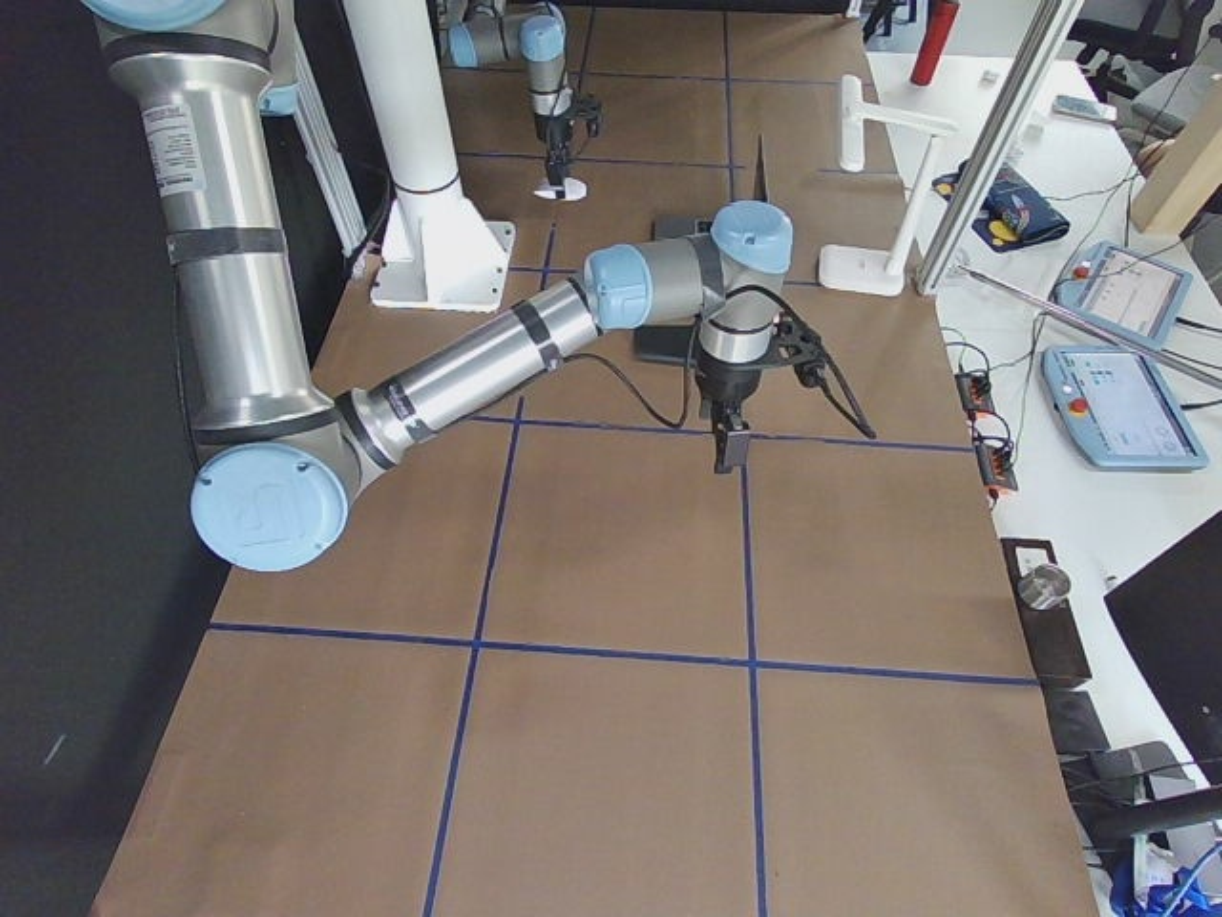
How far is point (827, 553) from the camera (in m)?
1.107
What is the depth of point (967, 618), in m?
1.045
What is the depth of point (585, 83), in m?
1.919
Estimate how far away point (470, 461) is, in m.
1.204
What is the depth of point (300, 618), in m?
1.046
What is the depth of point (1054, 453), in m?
1.340
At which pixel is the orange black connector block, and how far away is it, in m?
(991, 434), 1.352 m
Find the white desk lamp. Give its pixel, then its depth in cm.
(865, 270), 144.8 cm
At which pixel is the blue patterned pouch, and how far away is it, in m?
(1014, 211), 1.716 m
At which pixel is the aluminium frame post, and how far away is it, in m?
(928, 279), 1.411 m
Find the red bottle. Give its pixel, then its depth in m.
(938, 29), 2.007 m
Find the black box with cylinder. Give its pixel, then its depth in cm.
(1041, 585), 108.3 cm
